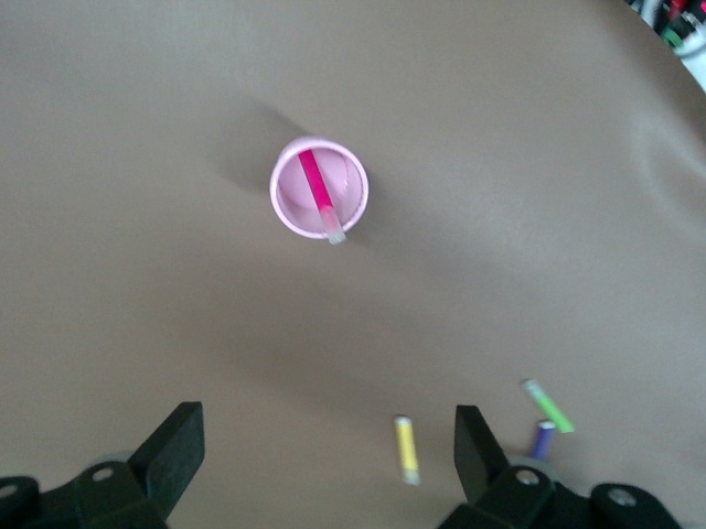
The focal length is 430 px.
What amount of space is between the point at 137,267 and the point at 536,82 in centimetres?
50.2

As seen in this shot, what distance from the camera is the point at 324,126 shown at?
1.519ft

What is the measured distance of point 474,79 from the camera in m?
0.472

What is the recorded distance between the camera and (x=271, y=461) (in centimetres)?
61.8

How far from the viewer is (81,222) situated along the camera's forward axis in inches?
17.96

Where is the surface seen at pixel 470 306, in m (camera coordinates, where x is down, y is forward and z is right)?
(0.051, 0.580, 0.155)

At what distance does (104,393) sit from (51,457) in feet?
0.406

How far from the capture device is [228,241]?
49.2cm

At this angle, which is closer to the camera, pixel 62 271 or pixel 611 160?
pixel 62 271

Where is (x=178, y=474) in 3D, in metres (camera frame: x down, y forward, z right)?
(0.063, 0.130, -0.055)

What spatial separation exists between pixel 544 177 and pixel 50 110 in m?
0.547

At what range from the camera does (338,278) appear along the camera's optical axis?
531mm

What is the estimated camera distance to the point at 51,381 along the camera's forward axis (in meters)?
0.517

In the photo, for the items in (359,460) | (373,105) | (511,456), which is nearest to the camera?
(373,105)

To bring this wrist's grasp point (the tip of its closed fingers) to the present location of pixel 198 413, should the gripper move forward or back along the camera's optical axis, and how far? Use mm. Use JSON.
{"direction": "back", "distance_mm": 19}

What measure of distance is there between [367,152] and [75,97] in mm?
297

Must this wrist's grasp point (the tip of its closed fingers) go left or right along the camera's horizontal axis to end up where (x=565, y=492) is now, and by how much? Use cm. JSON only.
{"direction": "right", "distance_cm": 6.3}

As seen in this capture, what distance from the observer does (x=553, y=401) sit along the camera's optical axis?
0.671 metres

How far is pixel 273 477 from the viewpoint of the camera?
0.630 meters

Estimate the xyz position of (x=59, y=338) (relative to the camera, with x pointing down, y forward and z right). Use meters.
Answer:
(0.082, 0.499, -0.350)

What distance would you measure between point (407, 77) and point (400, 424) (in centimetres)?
47.0

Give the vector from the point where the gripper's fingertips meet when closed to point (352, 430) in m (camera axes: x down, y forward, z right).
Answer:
(0.174, 0.459, 0.005)

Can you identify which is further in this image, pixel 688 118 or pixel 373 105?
pixel 688 118

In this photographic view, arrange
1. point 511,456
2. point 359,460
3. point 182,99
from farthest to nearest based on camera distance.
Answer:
point 511,456, point 359,460, point 182,99

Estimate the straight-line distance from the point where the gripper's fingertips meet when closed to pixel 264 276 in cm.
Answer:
36.8

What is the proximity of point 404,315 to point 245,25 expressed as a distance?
37.8cm

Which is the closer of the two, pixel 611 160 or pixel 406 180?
pixel 406 180
